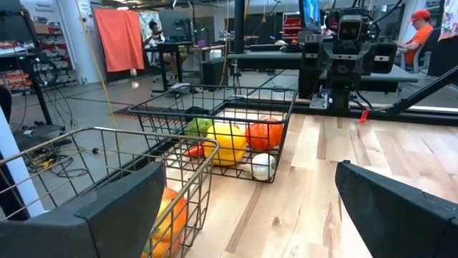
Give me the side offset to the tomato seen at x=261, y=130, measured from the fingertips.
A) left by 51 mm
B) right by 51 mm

B) right by 51 mm

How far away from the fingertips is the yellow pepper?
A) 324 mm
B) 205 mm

A) 324 mm

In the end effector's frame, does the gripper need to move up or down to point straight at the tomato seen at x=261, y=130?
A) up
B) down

B) down

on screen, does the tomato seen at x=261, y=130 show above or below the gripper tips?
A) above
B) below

A) above

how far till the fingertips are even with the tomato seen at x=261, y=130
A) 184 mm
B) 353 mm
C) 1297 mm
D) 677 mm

B) 353 mm

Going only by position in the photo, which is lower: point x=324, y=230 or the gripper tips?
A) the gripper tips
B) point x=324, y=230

B) point x=324, y=230

